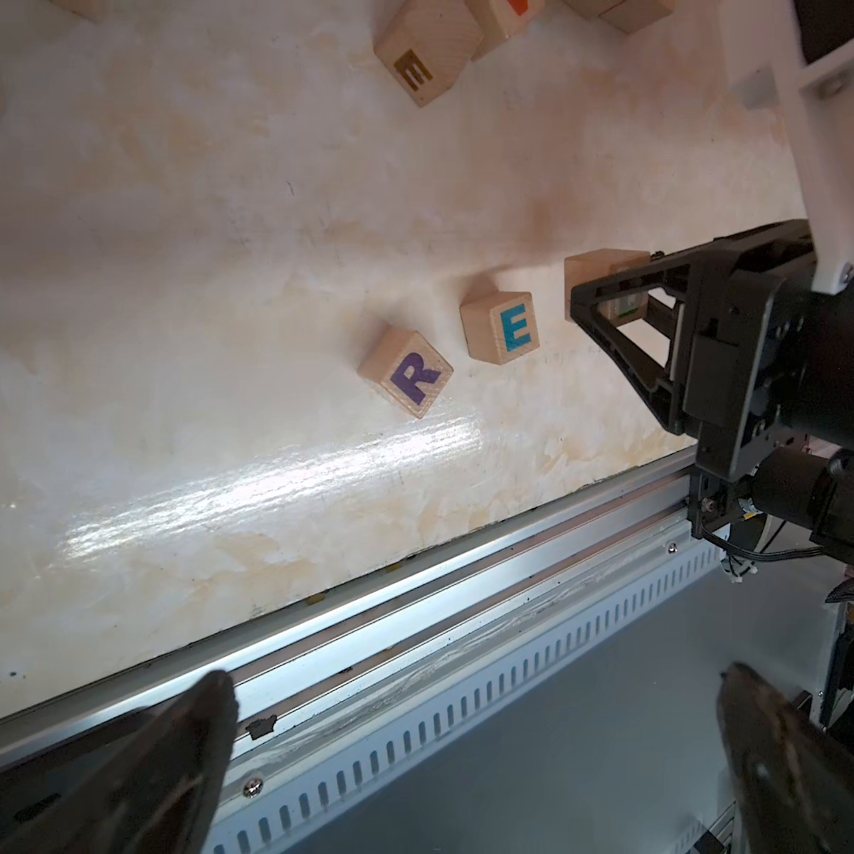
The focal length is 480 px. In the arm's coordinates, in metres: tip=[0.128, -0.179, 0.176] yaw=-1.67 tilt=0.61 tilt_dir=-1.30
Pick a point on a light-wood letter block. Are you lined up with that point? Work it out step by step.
Light-wood letter block: pixel (404, 366)
Where the gripper would land if lowered vertically: (282, 455)
Offset right in the image ≈ 0.050 m
Offset up in the image ≈ 0.039 m
Image right, in the arm's axes = (cos(yaw), sin(yaw)) = (cos(-1.67), sin(-1.67)) = (-0.099, -0.995)
Image up, in the arm's axes = (-sin(yaw), cos(yaw)) = (0.995, -0.099)
Move = offset right × image right + offset up × image up = 0.050 × (-0.099, -0.995) + 0.039 × (0.995, -0.099) = (0.034, -0.054) m
Goal = tip + move = (0.128, -0.179) + (0.034, -0.054) = (0.162, -0.233) m
Distance to move = √(0.034² + (-0.054)²) = 0.064 m
Lined up (within 0.02 m)? 0.064 ≥ 0.02, so no
